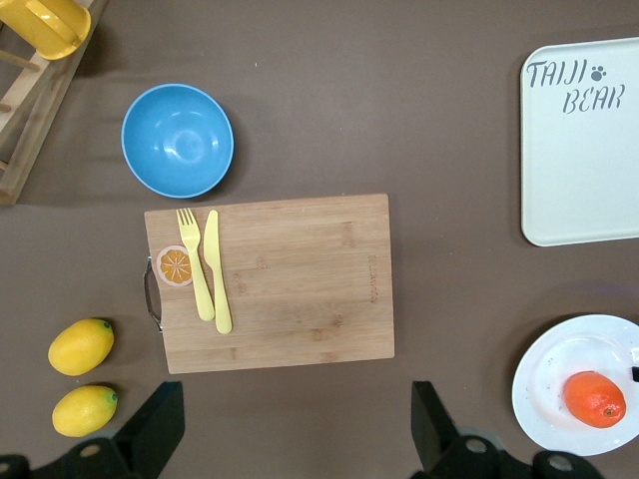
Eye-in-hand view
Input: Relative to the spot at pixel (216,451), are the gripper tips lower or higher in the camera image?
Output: The gripper tips are higher in the camera image.
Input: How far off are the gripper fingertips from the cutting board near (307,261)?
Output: Close to 37 centimeters.
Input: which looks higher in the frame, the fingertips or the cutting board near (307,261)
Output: The cutting board near (307,261) is higher in the frame.
